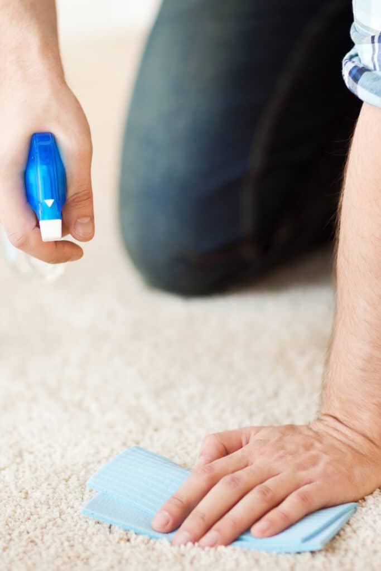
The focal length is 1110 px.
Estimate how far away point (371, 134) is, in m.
0.85
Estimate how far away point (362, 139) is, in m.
0.86
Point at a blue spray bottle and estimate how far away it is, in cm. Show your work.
Pixel: (46, 184)
Edges: (41, 133), (51, 240)
Size in pixels = sqrt((51 - 41)^2 + (240 - 133)^2) = 107 px
Actual size ≈ 8.2 cm
Distance from the camera = focal length * actual size / size in pixels = 1110 * 8.2 / 107 = 85.1 cm
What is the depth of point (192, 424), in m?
1.03
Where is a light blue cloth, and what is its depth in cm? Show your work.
Pixel: (162, 478)
Edges: (89, 482), (333, 535)
Size in pixels = sqrt((333 - 89)^2 + (535 - 482)^2) = 250 px
Actual size ≈ 19.7 cm
Distance from the camera = focal length * actual size / size in pixels = 1110 * 19.7 / 250 = 87.5 cm
